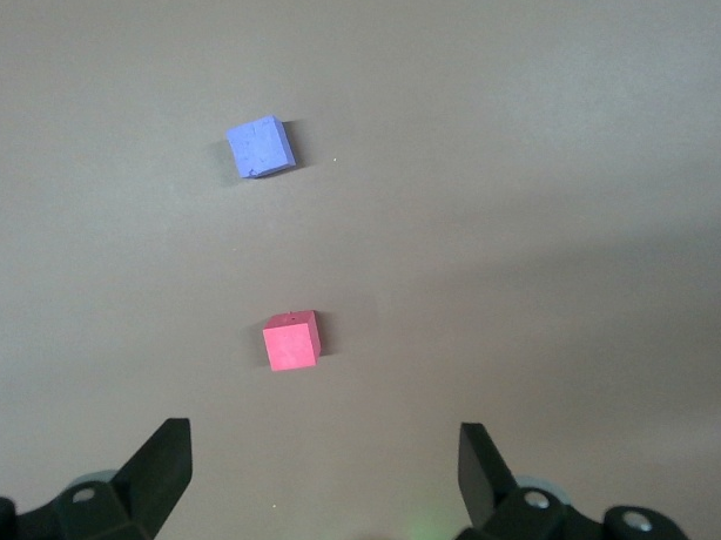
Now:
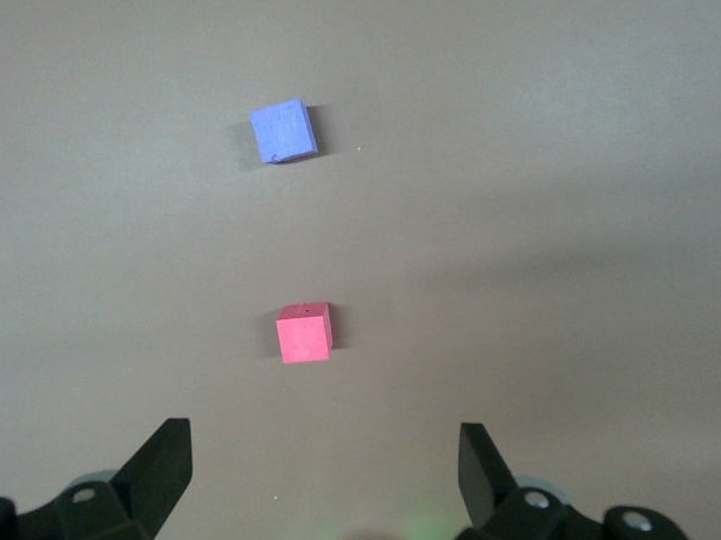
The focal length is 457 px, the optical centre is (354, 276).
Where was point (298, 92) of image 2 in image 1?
[274, 108]
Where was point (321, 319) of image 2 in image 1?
[306, 327]
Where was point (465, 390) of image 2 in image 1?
[454, 389]
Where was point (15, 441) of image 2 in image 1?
[20, 461]
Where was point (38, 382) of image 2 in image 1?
[39, 401]
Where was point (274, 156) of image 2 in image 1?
[251, 171]
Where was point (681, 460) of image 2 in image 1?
[675, 450]
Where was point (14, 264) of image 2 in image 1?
[12, 288]
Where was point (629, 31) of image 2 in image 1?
[590, 31]
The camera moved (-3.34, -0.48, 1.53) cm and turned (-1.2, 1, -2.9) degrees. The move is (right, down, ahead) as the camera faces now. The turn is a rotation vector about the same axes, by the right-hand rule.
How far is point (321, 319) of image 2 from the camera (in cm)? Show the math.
Same point in image 1: (306, 327)
Lens distortion: small
With the camera's turn undone = (306, 327) rotated by (1.2, -1, 2.9) degrees = (296, 315)
Shift in x = 296 - 321 = -25 px
Pixels from centre = 296 - 354 = -58 px
Depth = (focal length * move right - pixels from centre * move ahead) / shift = (457 * (-3.34) - (-58) * 1.53) / (-25) = (-1526.38 - (-88.74)) / (-25) = -1437.64 / (-25) = 57.5 cm
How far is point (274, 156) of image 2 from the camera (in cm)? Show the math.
Same point in image 1: (251, 171)
Lens distortion: small
With the camera's turn undone = (251, 171) rotated by (1.2, -1, 2.9) degrees = (248, 155)
Shift in x = 248 - 274 = -26 px
Pixels from centre = 248 - 354 = -106 px
Depth = (focal length * move right - pixels from centre * move ahead) / shift = (457 * (-3.34) - (-106) * 1.53) / (-26) = (-1526.38 - (-162.18)) / (-26) = -1364.2 / (-26) = 52.5 cm
